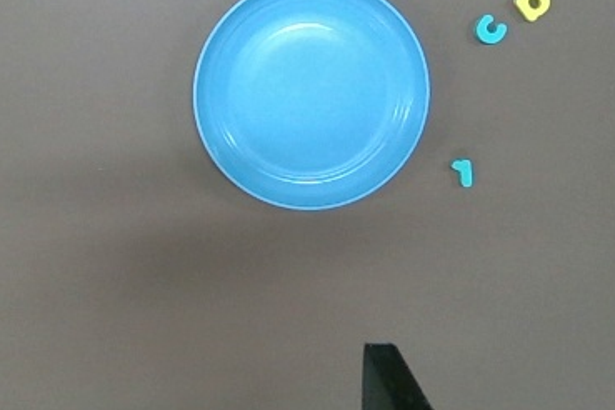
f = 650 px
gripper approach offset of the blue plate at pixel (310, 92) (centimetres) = 40.1
